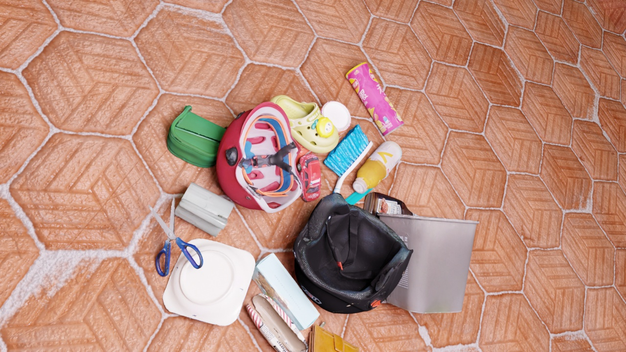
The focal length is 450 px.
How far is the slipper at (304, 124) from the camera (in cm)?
105.6
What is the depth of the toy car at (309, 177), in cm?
109.5
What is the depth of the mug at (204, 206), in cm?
94.5
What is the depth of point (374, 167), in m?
1.168
